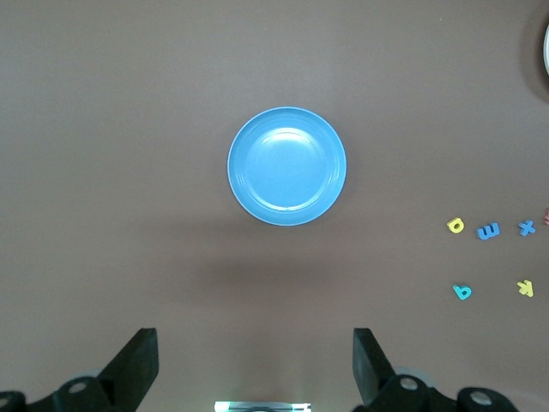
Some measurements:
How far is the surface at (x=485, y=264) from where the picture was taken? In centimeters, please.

Its depth is about 62.4 centimeters.

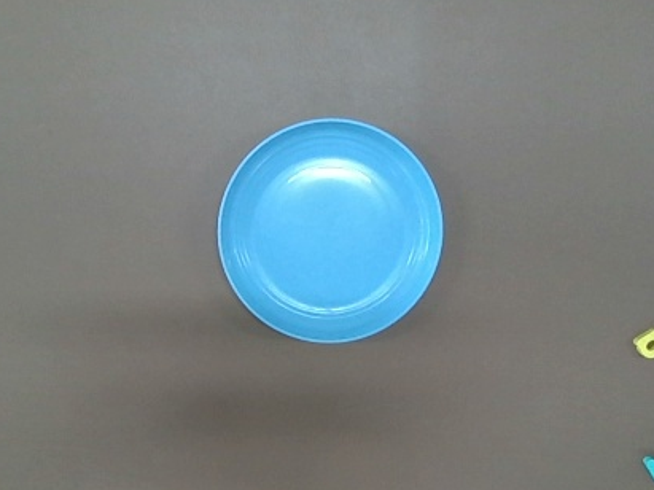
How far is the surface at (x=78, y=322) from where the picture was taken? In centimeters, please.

Its depth is about 55.8 centimeters.

